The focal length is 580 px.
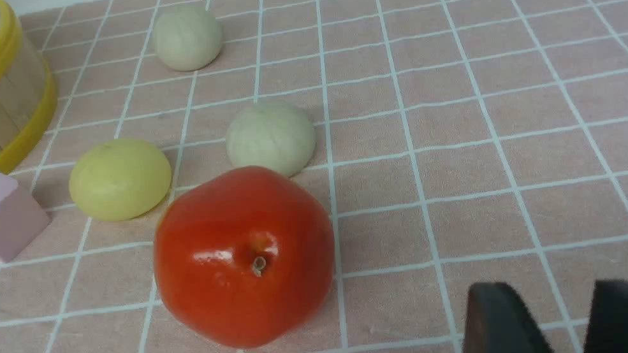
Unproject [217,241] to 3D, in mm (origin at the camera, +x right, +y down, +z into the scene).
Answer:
(-37, 25, 222)

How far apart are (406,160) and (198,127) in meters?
0.147

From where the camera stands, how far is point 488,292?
103mm

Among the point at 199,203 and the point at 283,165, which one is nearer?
the point at 199,203

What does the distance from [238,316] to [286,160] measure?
0.396 feet

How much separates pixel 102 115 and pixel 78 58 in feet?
0.321

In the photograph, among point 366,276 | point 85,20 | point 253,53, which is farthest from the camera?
point 85,20

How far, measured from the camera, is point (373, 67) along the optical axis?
0.406 metres

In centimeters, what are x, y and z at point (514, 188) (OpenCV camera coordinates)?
(10.7, 0.6, 30.6)

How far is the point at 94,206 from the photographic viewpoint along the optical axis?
32.5 centimetres

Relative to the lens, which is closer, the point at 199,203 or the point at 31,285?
the point at 199,203

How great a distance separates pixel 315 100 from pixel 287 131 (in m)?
0.072

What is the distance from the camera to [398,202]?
31.4 cm

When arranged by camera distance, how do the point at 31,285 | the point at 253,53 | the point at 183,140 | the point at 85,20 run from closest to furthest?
1. the point at 31,285
2. the point at 183,140
3. the point at 253,53
4. the point at 85,20

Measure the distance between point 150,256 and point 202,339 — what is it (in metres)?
0.066

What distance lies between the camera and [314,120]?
0.378 m

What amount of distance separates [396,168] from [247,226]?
133 millimetres

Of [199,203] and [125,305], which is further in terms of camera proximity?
[125,305]

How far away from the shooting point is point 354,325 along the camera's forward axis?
0.872ft

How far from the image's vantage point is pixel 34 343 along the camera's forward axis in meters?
0.292

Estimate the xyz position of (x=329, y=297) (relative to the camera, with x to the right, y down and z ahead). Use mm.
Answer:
(7, 59, 279)

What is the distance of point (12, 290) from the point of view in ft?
1.052

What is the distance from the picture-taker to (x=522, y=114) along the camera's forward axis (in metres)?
0.345
